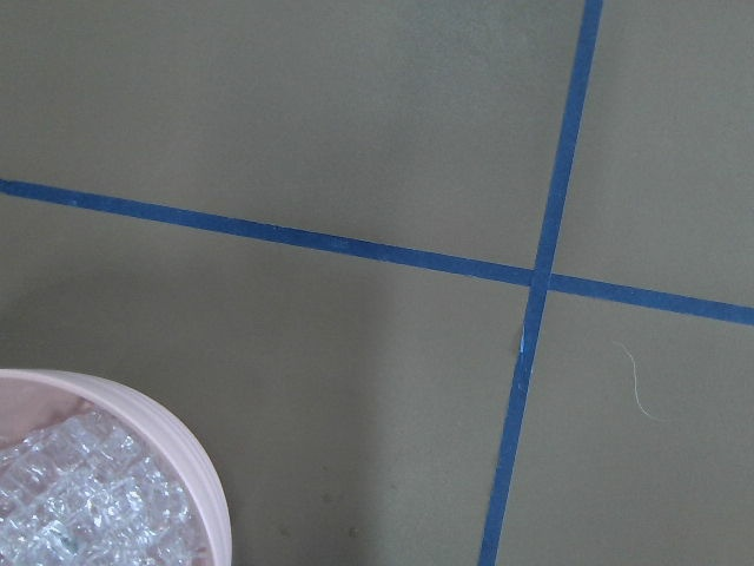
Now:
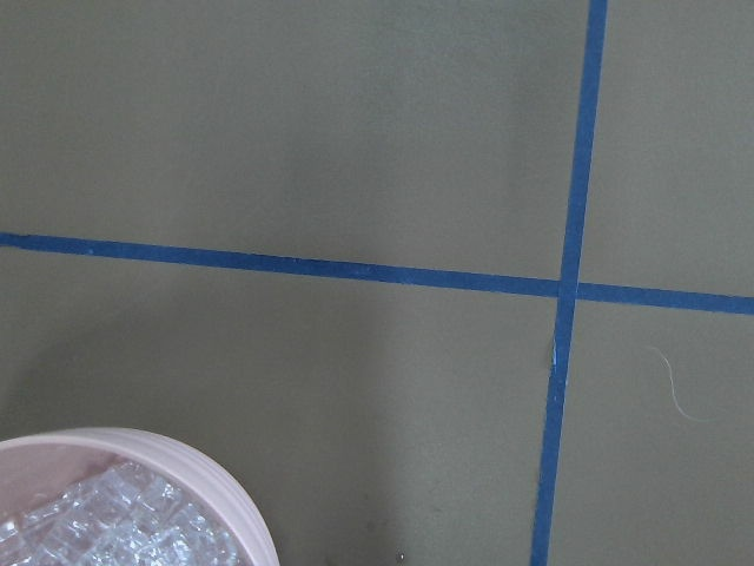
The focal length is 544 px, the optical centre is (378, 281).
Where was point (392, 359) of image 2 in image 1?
[363, 333]
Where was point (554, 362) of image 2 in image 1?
[521, 350]
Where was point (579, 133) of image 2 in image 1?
[564, 127]
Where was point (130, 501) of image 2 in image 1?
[88, 449]
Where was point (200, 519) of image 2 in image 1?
[157, 473]
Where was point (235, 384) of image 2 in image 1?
[205, 346]
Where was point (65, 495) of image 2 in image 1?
[26, 440]
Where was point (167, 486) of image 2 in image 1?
[128, 438]
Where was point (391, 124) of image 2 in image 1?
[381, 102]
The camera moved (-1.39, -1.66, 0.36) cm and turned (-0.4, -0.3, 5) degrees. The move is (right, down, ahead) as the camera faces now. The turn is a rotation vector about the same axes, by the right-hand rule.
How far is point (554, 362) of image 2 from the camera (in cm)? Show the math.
Match in image 1: (521, 350)
Lens distortion: small
Corrected for the turn = (521, 350) rotated by (0.4, 0.3, -5) degrees = (529, 333)
Shift in y = 333 - 362 = -29 px
Pixels from centre = 333 - 281 = 52 px
Depth = (focal length * move down - pixels from centre * move ahead) / shift = (544 * (-1.66) - 52 * 0.36) / (-29) = (-903.04 - 18.72) / (-29) = -921.76 / (-29) = 31.8 cm
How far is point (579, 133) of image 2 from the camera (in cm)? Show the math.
Match in image 1: (564, 127)
Lens distortion: small
Corrected for the turn = (564, 127) rotated by (0.4, 0.3, -5) degrees = (553, 107)
Shift in x = 553 - 579 = -26 px
Pixels from centre = 553 - 378 = 175 px
Depth = (focal length * move right - pixels from centre * move ahead) / shift = (544 * (-1.39) - 175 * 0.36) / (-26) = (-756.16 - 63) / (-26) = -819.16 / (-26) = 31.5 cm
